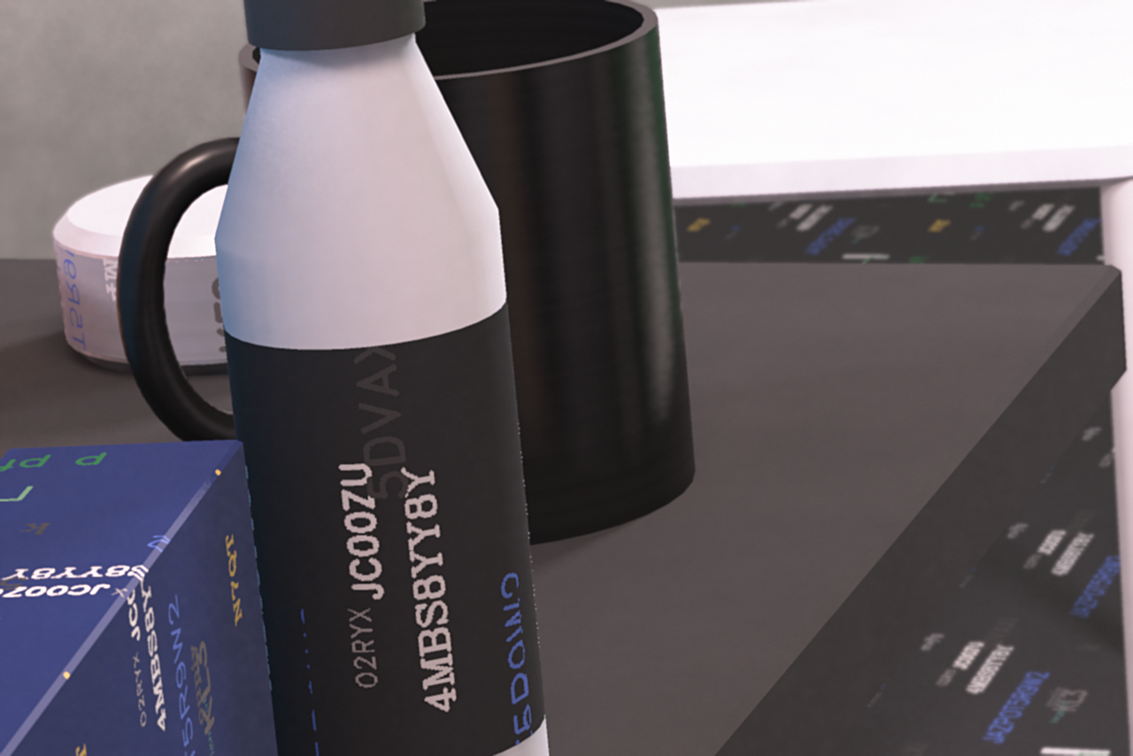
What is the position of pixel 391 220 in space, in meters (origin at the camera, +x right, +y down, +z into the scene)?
(-0.029, -0.026, 0.706)

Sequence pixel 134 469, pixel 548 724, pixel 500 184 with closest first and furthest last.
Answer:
pixel 134 469 < pixel 548 724 < pixel 500 184

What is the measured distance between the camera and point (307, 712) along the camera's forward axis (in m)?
0.73

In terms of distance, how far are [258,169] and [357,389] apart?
40 millimetres

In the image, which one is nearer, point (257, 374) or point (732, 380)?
point (257, 374)

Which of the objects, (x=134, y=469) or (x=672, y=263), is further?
(x=672, y=263)

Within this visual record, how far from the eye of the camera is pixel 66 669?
588 millimetres

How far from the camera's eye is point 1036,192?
4.11 m

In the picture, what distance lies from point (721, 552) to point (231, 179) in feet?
0.63

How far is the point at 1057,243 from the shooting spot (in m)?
3.92

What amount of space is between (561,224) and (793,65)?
66.12 inches

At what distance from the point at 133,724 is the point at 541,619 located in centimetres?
23.7

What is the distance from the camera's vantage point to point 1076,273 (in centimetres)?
106.5

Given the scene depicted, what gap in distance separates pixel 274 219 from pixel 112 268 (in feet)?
1.10

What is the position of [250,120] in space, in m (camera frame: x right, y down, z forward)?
(-0.053, -0.043, 0.717)

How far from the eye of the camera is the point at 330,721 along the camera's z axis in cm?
73.0

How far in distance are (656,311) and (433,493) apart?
192 mm

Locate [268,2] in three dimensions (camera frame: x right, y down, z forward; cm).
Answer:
(-4.9, -6.2, 70.6)

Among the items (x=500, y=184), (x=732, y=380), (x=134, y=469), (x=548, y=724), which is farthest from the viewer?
(x=732, y=380)

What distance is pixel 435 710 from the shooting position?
0.73 metres

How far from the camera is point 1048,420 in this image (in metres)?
1.00

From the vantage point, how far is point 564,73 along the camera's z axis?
2.862 feet
